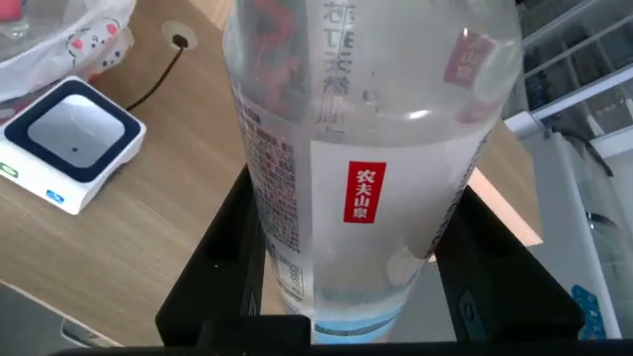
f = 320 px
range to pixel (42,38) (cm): 33
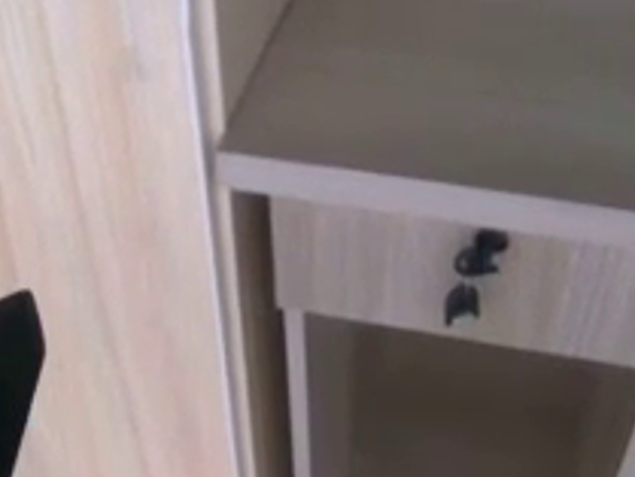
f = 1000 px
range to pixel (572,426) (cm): 115
